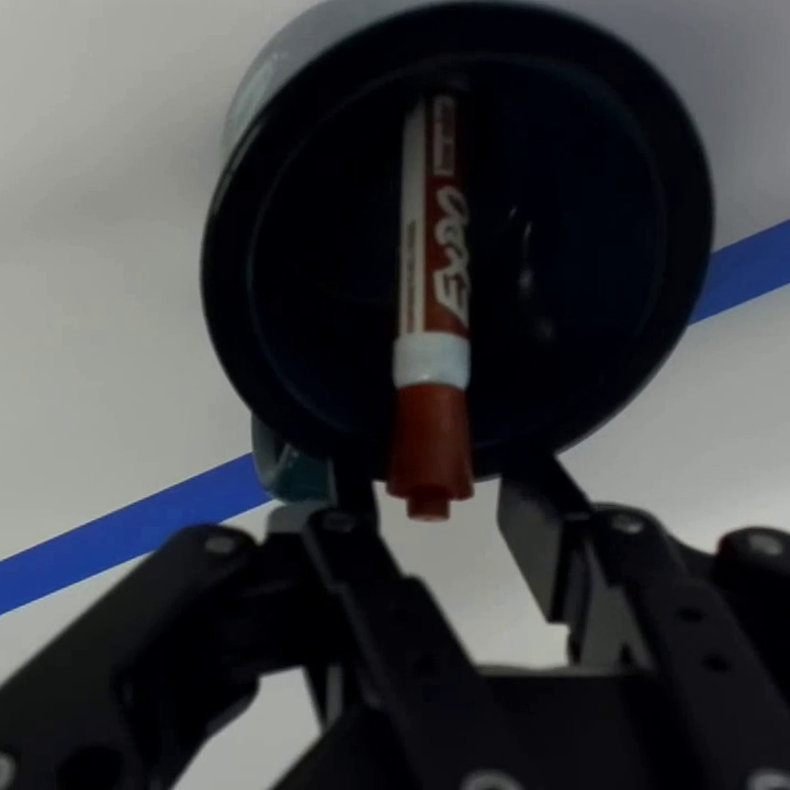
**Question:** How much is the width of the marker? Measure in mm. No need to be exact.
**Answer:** 16

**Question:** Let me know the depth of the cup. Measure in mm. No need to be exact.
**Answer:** 162

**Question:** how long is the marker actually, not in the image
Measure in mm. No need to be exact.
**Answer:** 102

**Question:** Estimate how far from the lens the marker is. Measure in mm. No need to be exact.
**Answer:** 184

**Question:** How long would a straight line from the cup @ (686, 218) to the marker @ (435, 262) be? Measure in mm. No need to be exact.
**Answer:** 52

